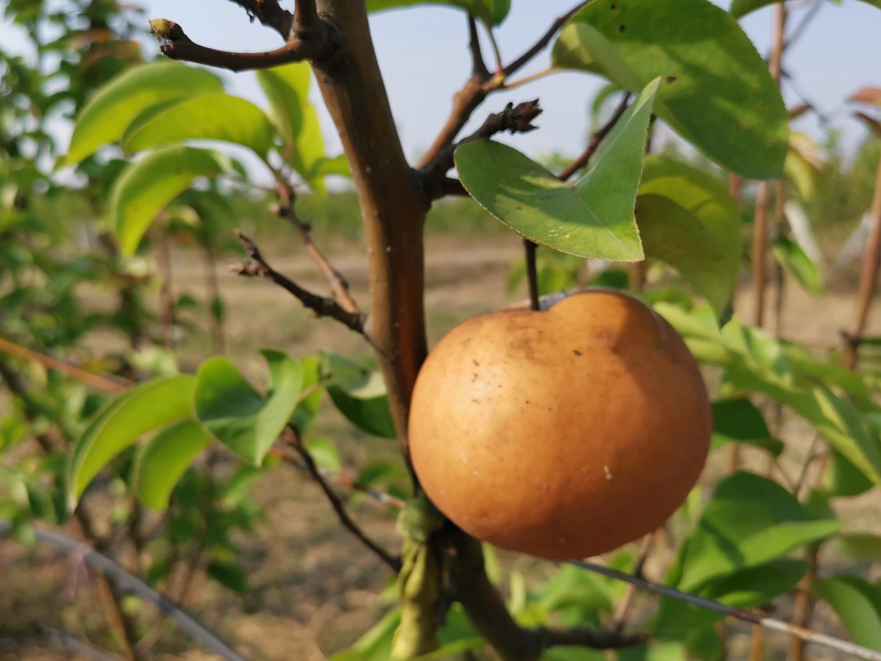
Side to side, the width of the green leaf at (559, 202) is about 46 mm.
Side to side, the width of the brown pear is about 79 mm.
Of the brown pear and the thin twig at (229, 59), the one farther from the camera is the brown pear.
